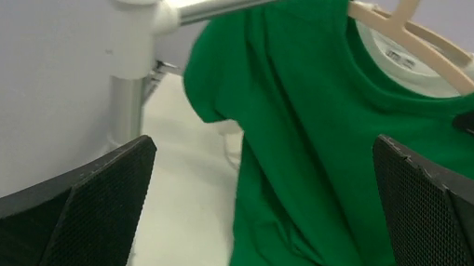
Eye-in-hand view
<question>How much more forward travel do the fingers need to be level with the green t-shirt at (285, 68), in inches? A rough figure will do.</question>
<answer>About 10in.</answer>
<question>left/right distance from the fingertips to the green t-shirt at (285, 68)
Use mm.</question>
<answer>17mm right.</answer>
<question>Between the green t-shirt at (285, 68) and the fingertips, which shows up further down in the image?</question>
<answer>The fingertips.</answer>
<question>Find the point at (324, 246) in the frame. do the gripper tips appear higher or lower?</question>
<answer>Higher.</answer>
